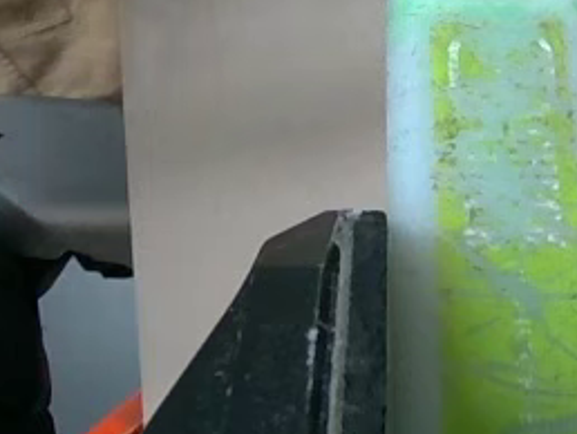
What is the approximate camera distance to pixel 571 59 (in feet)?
0.297

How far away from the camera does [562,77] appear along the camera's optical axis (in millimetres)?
89

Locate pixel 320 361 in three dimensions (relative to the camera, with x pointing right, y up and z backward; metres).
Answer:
(0.003, -0.011, -0.070)

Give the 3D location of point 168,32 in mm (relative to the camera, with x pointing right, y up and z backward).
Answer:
(-37, 58, -278)

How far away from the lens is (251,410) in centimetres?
6.5

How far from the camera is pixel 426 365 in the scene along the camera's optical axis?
0.078m

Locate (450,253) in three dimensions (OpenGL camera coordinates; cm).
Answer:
(1.5, -0.3, -8.2)

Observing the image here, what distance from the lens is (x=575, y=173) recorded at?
84 millimetres

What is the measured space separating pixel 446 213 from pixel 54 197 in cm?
36.5

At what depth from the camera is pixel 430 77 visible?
9.1 cm

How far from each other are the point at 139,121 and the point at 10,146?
183mm

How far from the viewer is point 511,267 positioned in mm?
81

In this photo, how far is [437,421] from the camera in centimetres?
7.6

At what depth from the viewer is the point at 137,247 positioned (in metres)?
0.244

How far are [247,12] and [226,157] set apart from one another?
2.05 inches

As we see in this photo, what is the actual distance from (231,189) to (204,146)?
18mm

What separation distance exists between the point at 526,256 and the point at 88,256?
39.6 centimetres
